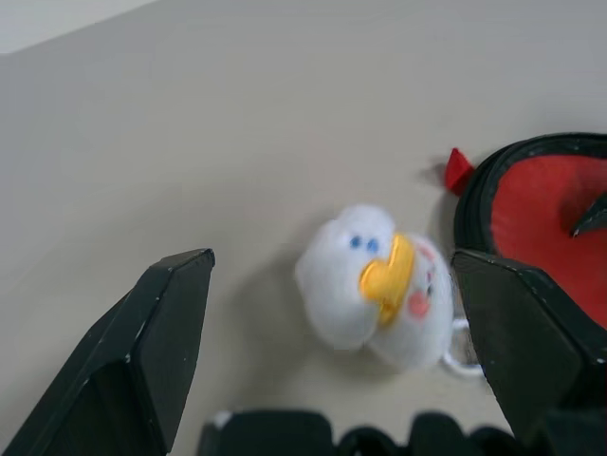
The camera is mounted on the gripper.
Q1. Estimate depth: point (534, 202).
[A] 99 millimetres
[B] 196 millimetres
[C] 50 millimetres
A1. [B] 196 millimetres

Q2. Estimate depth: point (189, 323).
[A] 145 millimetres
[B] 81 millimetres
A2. [B] 81 millimetres

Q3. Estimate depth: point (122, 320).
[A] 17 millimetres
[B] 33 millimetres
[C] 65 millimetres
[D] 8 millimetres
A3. [C] 65 millimetres

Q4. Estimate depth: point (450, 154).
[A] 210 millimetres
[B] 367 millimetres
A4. [A] 210 millimetres

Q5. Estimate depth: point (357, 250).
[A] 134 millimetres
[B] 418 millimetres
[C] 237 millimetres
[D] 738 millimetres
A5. [A] 134 millimetres

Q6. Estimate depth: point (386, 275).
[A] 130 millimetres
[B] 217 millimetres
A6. [A] 130 millimetres

